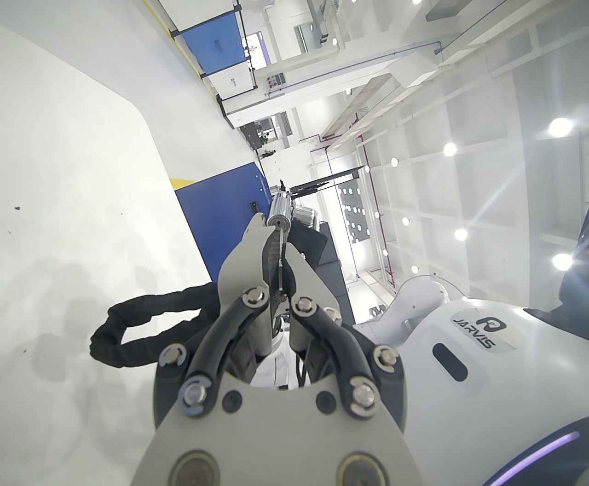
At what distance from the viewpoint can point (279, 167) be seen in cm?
696.8

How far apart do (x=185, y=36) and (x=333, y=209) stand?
549.1 centimetres

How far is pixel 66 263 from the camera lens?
0.233 metres

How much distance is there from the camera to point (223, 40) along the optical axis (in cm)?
336.0

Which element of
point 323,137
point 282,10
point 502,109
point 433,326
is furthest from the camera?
point 323,137

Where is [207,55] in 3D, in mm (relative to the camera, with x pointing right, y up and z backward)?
(-1264, 3243, -3545)

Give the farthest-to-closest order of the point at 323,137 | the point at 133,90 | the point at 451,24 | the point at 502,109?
1. the point at 323,137
2. the point at 451,24
3. the point at 502,109
4. the point at 133,90

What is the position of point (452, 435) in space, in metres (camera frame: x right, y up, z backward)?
(0.211, -0.233, -0.248)

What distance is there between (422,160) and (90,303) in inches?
255.95

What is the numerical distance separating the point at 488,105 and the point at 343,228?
14.626 ft

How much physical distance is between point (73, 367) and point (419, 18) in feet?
21.570

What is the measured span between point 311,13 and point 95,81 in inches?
252.82

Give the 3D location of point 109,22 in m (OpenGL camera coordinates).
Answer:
(-1.394, 1.814, -1.553)

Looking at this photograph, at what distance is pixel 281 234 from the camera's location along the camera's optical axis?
136 mm

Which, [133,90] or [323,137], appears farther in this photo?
[323,137]

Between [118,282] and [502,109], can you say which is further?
[502,109]

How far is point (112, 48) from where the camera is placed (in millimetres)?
1515

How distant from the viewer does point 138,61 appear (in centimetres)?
189.3

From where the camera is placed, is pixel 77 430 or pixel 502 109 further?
pixel 502 109

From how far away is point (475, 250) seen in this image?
437.1 centimetres

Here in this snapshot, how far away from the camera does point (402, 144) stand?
574.1 cm

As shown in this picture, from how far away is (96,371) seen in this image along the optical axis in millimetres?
225

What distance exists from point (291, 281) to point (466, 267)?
6104mm
